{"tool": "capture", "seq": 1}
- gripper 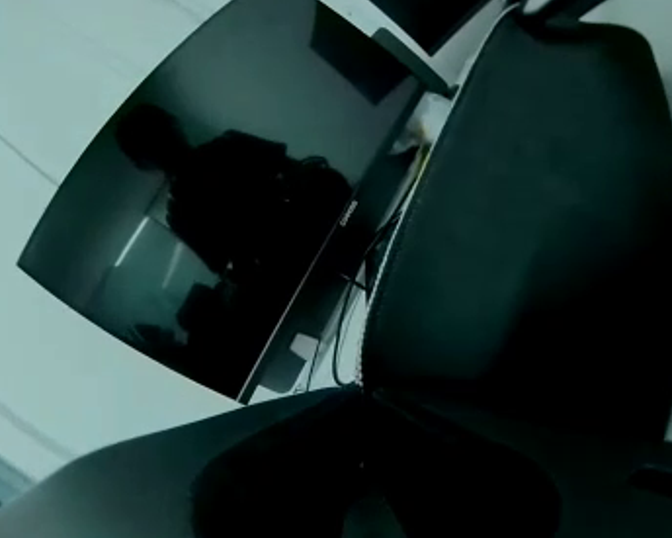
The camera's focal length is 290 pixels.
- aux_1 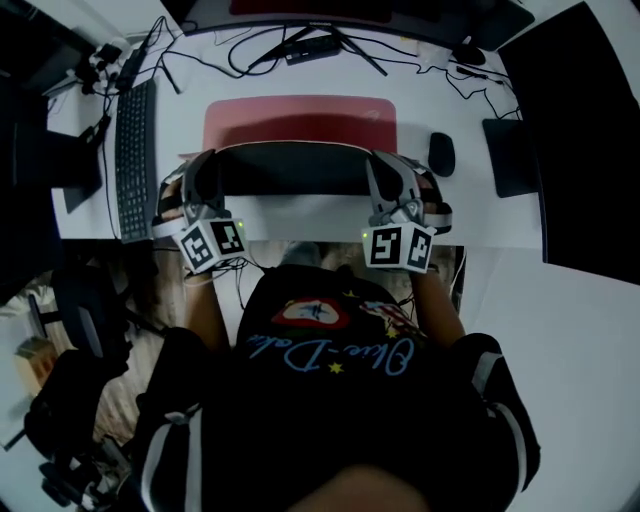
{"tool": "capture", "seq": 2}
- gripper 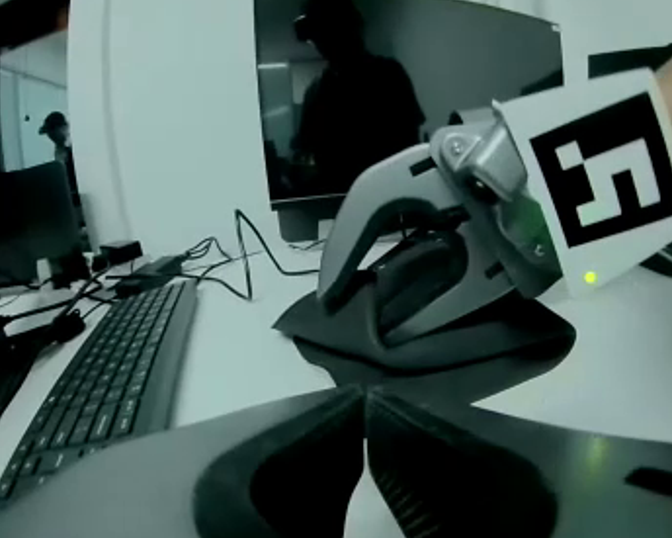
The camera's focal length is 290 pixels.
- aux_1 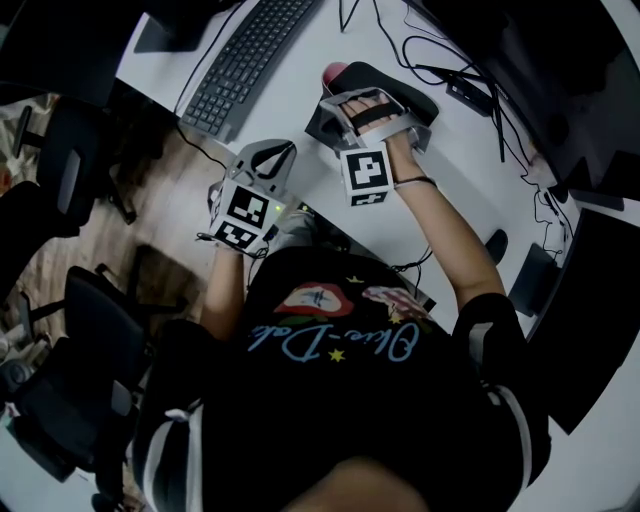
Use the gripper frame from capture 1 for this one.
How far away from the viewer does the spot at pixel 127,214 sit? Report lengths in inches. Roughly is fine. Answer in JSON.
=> {"value_in": 13}
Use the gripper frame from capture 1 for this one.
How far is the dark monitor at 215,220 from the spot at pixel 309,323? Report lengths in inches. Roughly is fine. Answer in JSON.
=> {"value_in": 10}
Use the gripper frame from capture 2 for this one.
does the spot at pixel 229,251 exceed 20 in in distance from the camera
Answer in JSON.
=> {"value": true}
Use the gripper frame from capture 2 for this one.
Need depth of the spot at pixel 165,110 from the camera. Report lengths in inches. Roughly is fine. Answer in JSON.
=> {"value_in": 22}
